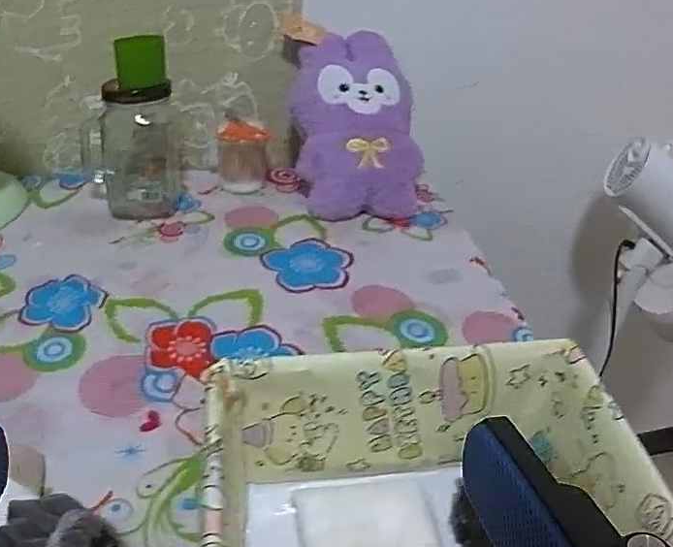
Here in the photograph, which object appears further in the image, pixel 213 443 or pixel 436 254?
pixel 436 254

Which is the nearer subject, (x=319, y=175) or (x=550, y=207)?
(x=319, y=175)

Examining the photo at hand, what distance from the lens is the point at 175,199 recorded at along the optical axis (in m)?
0.602

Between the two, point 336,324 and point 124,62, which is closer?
point 336,324

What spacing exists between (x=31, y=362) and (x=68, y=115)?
38.2 centimetres

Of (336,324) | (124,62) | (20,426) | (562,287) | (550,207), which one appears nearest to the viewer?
(20,426)

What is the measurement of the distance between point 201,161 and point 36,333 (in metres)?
0.356

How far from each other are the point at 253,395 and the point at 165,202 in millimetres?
369

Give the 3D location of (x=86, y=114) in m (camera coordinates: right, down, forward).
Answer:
(-0.297, -0.193, 0.659)

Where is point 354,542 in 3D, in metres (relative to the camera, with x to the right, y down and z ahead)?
(0.012, 0.127, 0.265)

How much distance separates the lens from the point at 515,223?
848 mm

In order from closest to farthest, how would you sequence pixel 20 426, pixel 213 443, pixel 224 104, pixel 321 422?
pixel 213 443 < pixel 321 422 < pixel 20 426 < pixel 224 104

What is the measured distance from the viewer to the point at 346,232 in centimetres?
60.3

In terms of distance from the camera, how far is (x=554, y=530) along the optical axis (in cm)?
8.3

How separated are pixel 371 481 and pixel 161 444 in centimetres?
13.2

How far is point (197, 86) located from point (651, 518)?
2.078ft

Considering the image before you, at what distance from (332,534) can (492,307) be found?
28.7 centimetres

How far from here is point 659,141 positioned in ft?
2.686

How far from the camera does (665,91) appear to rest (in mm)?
778

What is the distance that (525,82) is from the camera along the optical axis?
738 mm

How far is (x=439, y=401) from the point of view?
0.988 feet

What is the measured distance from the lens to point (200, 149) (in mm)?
711

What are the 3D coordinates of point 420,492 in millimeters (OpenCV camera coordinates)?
(47, 115, 301)
